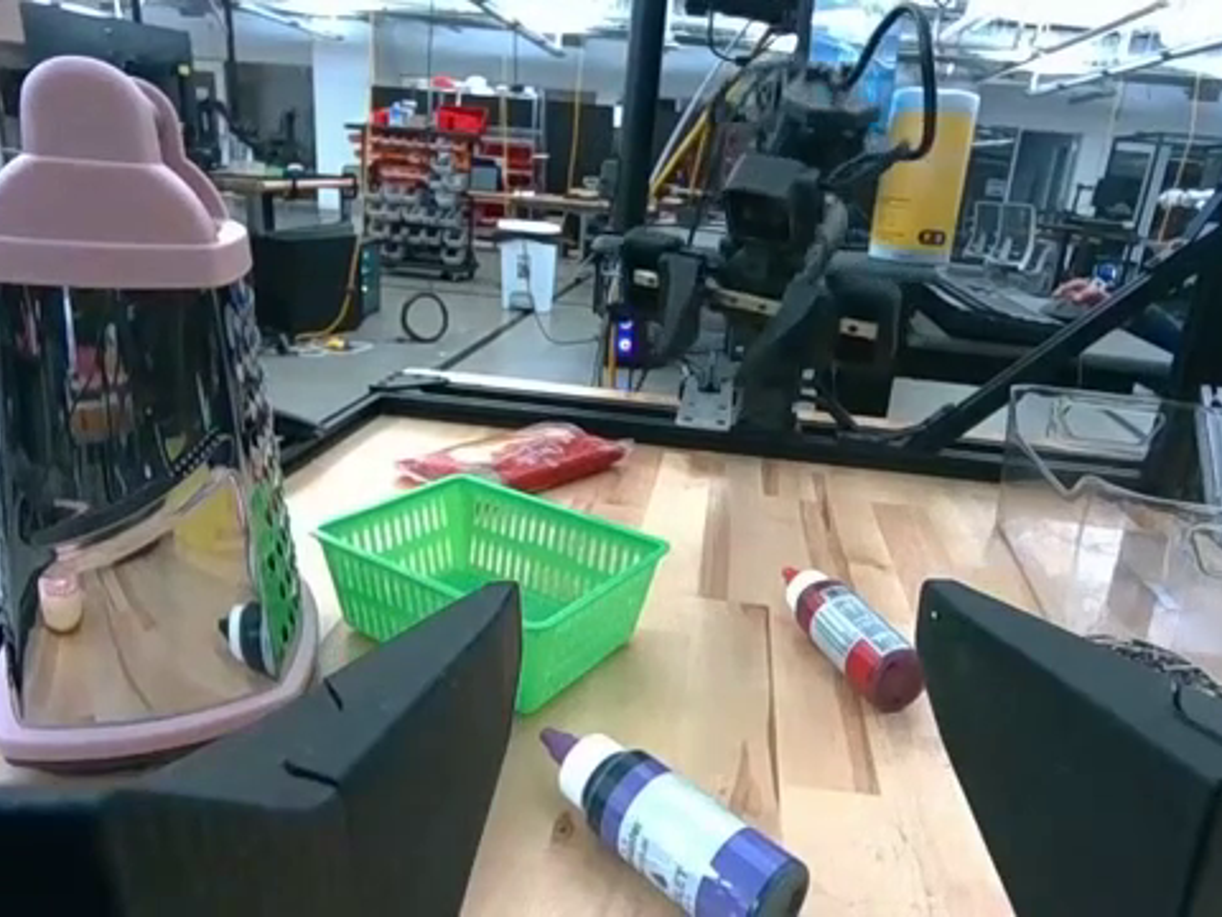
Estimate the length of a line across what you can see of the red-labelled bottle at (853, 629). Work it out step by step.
Real size ≈ 3.2 cm
Edges: (827, 656), (872, 611)
Size in the image = √((872 − 827)² + (656 − 611)²) = 64 px
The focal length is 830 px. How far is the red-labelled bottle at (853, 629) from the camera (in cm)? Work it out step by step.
Depth = focal length × real size ÷ size in the image = 830 × 3.2 ÷ 64 = 41.5 cm
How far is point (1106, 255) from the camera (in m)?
4.04
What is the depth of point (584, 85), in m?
4.53
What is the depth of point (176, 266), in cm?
27.7
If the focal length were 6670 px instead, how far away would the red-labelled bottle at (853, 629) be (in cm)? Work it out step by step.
Depth = focal length × real size ÷ size in the image = 6670 × 3.2 ÷ 64 = 333.5 cm
